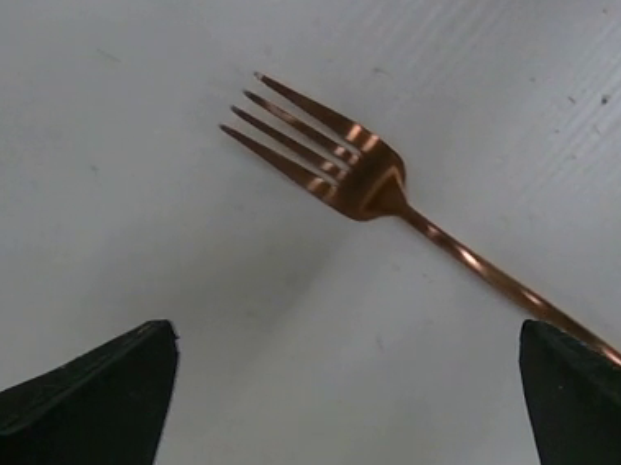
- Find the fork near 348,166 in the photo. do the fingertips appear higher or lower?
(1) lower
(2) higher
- 1
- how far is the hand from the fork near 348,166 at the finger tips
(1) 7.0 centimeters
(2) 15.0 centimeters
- 1
